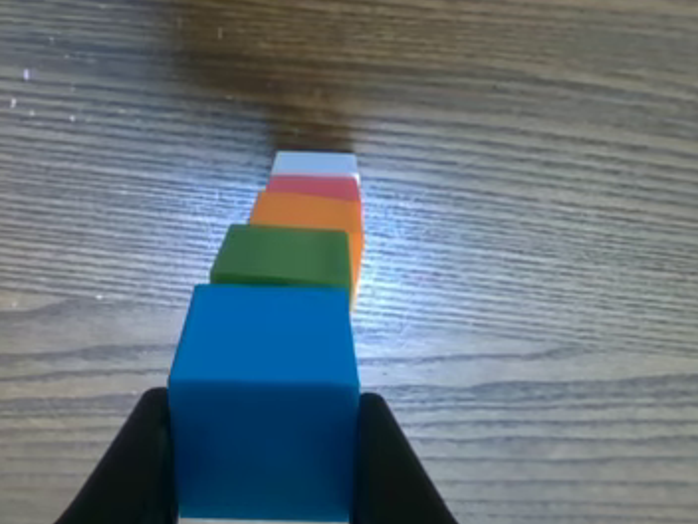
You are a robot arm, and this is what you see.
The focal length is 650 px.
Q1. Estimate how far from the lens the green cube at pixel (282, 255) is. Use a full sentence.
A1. The green cube at pixel (282, 255) appears at a camera distance of 11.6cm.

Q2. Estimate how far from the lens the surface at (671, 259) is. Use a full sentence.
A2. The surface at (671, 259) appears at a camera distance of 23.2cm.

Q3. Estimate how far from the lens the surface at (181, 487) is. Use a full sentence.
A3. The surface at (181, 487) appears at a camera distance of 8.8cm.

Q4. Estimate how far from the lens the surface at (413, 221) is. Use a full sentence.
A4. The surface at (413, 221) appears at a camera distance of 22.2cm.

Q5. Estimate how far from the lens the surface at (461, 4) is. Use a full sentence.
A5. The surface at (461, 4) appears at a camera distance of 19.8cm.

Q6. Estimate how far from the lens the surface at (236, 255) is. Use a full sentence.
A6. The surface at (236, 255) appears at a camera distance of 11.5cm.

